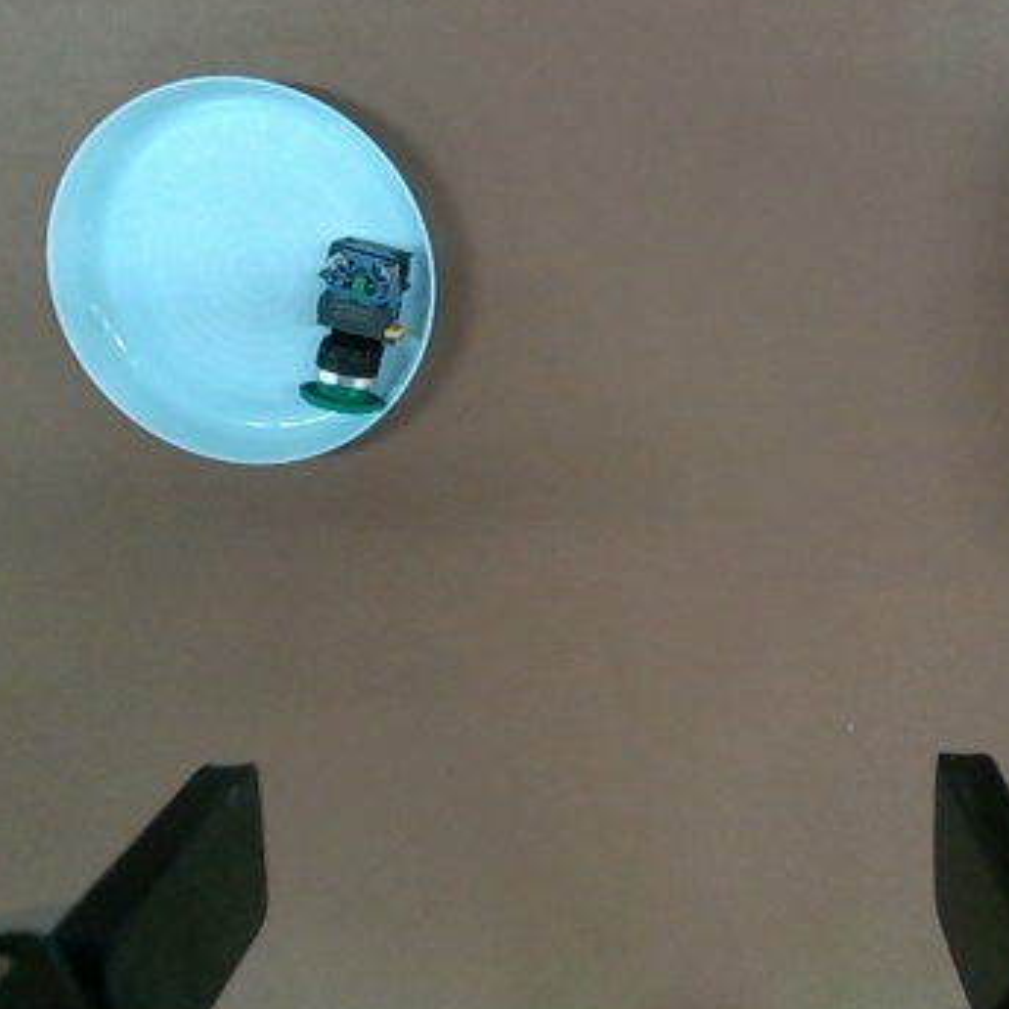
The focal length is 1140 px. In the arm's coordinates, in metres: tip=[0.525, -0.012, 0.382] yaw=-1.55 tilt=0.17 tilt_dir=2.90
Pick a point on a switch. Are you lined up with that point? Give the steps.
Switch: at (353, 315)
Going straight down, the gripper lands at: (691, 277)
Offset right in the picture ≈ -0.154 m
Offset up in the picture ≈ -0.011 m
Picture right, in the arm's axes = (cos(yaw), sin(yaw)) = (cos(-1.55), sin(-1.55)) = (0.021, -1.000)
Picture up, in the arm's axes = (-sin(yaw), cos(yaw)) = (1.000, 0.021)
Move = offset right × picture right + offset up × picture up = -0.154 × (0.021, -1.000) + (-0.011) × (1.000, 0.021) = (-0.014, 0.154) m
Goal = tip + move = (0.525, -0.012) + (-0.014, 0.154) = (0.511, 0.142) m
Distance to move = √((-0.014)² + 0.154²) = 0.155 m
Lined up (within 0.02 m)? 0.155 ≥ 0.02, so no
